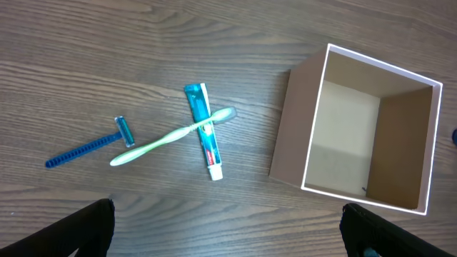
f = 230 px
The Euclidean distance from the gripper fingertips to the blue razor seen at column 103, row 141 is 282 mm.
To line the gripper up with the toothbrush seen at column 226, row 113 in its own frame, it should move 5 mm left and 58 mm down.
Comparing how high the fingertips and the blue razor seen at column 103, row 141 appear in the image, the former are lower.
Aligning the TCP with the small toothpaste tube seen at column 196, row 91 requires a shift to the left.
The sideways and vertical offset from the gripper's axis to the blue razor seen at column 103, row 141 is 172 mm left and 83 mm down.
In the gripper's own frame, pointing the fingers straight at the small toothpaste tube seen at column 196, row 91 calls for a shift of 50 mm left and 31 mm down.
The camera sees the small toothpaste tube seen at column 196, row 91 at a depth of 349 mm.
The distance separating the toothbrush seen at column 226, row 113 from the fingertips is 254 mm.
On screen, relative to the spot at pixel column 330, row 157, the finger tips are lower.
